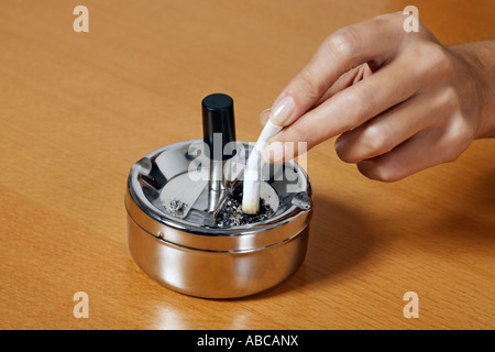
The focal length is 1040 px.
Q1. Tell me if the metal ashtray at pixel (211,216) would slide into a 50 millimetres opening without touching the sides.
A1. nope

Q2. how long the black knob at pixel (218,124) in real life
I need it in millimeters.
A2. roughly 34 millimetres

Q3. Give me the width of the white cigarette at pixel (255,171), please. I need it in millimeters.
A3. roughly 8 millimetres

Q4. How wide is the black knob at pixel (218,124) where the fingers would close on it, in millimeters?
A4. roughly 16 millimetres

Q5. How long would a straight line from the white cigarette at pixel (255,171) to the black knob at pixel (218,124) be, in millimeters?
A5. roughly 32 millimetres

